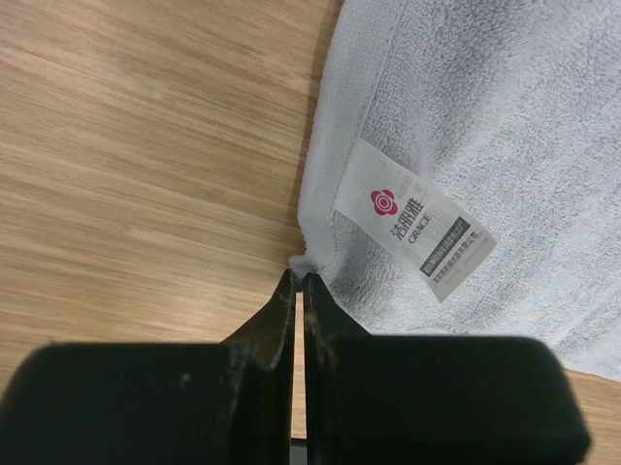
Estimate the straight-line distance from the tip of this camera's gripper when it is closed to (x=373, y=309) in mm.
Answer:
35

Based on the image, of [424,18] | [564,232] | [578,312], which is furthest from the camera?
[578,312]

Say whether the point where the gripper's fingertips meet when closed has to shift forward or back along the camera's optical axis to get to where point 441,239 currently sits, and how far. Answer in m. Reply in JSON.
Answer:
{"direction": "back", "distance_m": 0.021}

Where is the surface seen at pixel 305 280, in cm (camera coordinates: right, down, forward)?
(-0.2, 1.7, 13.7)

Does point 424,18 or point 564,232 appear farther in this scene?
point 564,232

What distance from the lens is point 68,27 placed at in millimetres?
97

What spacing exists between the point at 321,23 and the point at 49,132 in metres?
0.085

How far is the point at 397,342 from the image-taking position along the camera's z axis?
0.034m

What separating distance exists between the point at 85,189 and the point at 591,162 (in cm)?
17.7

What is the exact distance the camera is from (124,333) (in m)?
0.159

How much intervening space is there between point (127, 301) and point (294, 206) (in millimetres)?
78

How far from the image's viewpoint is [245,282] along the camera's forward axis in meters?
0.152

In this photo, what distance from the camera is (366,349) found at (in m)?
0.034

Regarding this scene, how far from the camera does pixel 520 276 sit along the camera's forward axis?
16.7cm

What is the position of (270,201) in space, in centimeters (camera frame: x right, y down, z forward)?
(-1.4, -1.2, 13.3)

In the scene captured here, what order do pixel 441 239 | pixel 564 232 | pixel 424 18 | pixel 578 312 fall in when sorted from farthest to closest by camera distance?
pixel 578 312 > pixel 564 232 > pixel 441 239 > pixel 424 18

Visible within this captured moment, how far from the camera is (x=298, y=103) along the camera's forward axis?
115mm

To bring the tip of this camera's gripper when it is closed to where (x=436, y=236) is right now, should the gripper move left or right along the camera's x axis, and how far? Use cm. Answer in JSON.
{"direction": "right", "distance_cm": 4.5}

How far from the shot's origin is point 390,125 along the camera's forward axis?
0.400 ft

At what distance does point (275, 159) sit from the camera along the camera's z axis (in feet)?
0.408

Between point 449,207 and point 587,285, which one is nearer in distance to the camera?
point 449,207

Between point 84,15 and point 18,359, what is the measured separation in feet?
0.471

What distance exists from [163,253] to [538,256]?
0.153 metres

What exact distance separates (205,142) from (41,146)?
48mm

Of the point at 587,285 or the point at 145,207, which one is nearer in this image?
the point at 145,207

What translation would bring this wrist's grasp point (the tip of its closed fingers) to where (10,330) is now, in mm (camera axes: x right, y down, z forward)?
(-117, 20, 2)

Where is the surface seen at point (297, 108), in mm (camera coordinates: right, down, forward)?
(-4, -39, 116)
